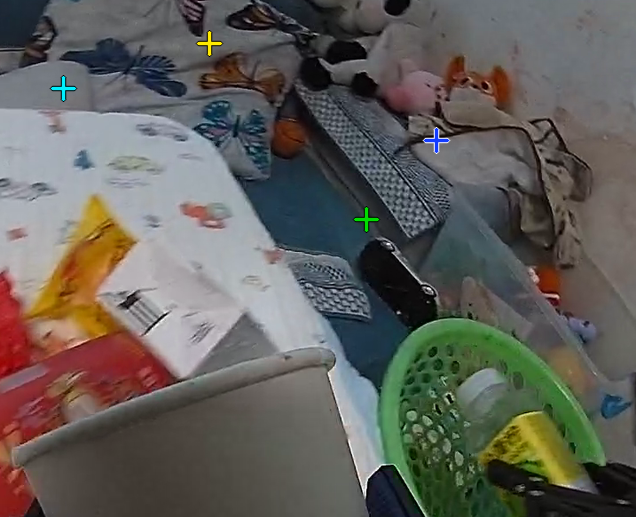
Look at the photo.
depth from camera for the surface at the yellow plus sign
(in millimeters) Approximately 1110 mm.
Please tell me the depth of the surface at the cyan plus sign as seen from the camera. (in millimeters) Approximately 913 mm.
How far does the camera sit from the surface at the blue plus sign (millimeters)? Approximately 1119 mm.
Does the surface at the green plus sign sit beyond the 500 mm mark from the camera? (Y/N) Y.
